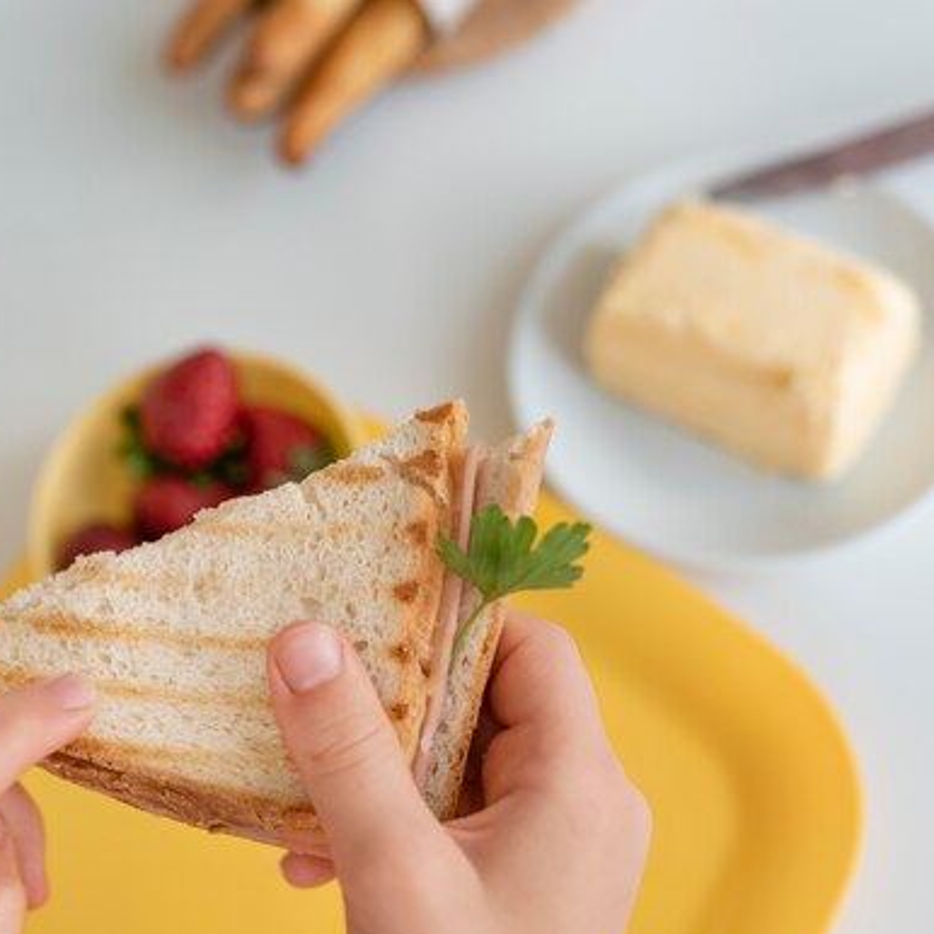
need width of the strawberry seen at (192, 410)
No need to be exact. 4 cm
To pick up the block of butter seen at (756, 339), how wide is it across? No need to be exact. 7 cm
What depth does the camera see the yellow bowl seen at (105, 475) at? No need to be exact. 69 cm
Estimate the distance that separates the slice of ham seen at (448, 615) and the toasted sandwich seen at (231, 610). No need to be exact. 5 cm
